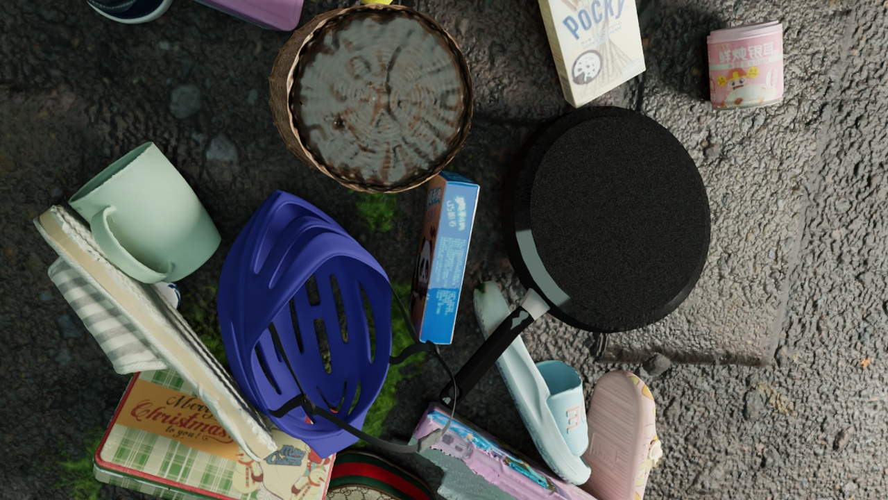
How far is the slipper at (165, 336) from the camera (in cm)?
53.7
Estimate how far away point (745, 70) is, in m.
0.597
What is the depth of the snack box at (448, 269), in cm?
60.8
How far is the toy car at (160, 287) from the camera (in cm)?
59.6
